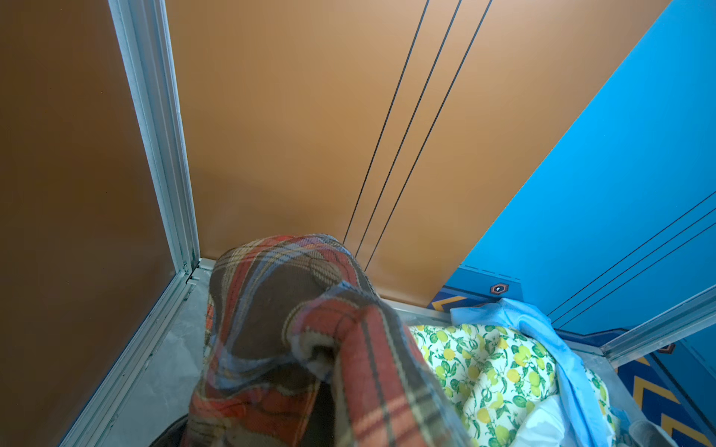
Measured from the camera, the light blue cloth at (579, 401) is 18.5 inches away.
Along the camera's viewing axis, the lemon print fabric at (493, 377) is 18.6 inches out.
